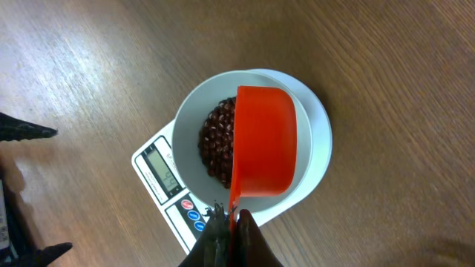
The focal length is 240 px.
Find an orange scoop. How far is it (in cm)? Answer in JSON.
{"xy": [264, 156], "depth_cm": 9.7}
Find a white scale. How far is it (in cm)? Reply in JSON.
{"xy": [180, 207], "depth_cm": 28.4}
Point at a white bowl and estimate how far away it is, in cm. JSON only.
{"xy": [217, 89], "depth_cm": 22.4}
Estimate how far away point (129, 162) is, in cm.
32.2
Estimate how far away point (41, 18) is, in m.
0.361
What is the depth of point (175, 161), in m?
0.214
